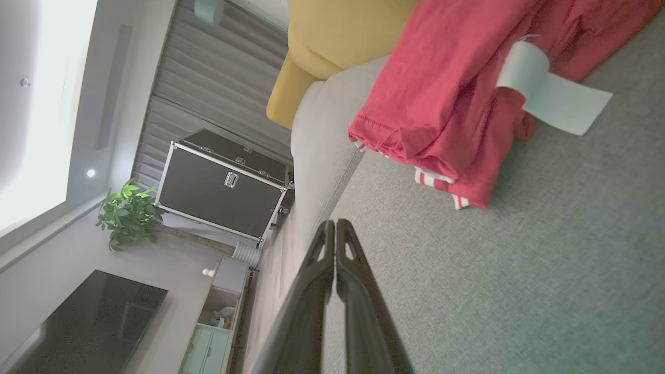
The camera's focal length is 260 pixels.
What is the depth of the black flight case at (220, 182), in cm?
249.0
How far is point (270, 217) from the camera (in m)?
2.85
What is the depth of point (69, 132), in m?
2.51
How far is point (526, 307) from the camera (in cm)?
12.2
